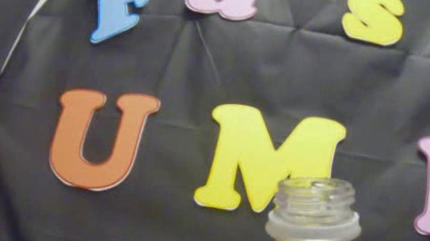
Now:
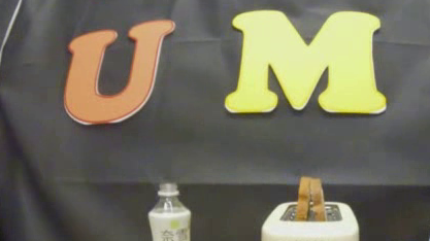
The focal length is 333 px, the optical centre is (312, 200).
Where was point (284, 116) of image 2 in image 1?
[243, 216]
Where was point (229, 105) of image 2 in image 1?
[197, 198]
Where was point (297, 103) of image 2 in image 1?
[257, 206]
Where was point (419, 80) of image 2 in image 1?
[368, 196]
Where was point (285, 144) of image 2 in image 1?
[241, 240]
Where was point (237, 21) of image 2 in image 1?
[216, 112]
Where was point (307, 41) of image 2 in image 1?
[276, 145]
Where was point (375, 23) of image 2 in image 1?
[342, 132]
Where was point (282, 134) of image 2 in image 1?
[240, 231]
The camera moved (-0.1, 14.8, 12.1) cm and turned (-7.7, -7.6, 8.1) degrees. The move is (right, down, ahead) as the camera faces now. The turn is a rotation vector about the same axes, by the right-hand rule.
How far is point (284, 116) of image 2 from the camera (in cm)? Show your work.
Same point in image 1: (243, 216)
Lens distortion: too large to triangulate
Estimated depth ≈ 65.9 cm
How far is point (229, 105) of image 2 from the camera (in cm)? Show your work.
Same point in image 1: (197, 198)
Lens distortion: too large to triangulate
Estimated depth ≈ 65.5 cm
